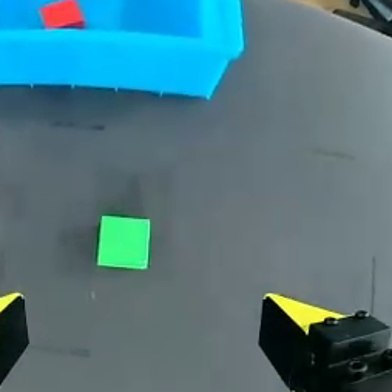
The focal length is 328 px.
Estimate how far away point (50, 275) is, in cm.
20.4
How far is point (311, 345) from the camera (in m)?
0.075
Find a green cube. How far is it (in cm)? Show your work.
Position in the image: (125, 244)
Endpoints: (97, 240), (150, 244)
Size in pixels = sqrt((150 - 97)^2 + (244 - 240)^2) = 53 px
Real size ≈ 3.0 cm
Distance = focal length * real size / size in pixels = 328 * 3.0 / 53 = 18.6 cm
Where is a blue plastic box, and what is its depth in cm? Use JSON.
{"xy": [76, 57], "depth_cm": 20.0}
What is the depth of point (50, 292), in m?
0.201
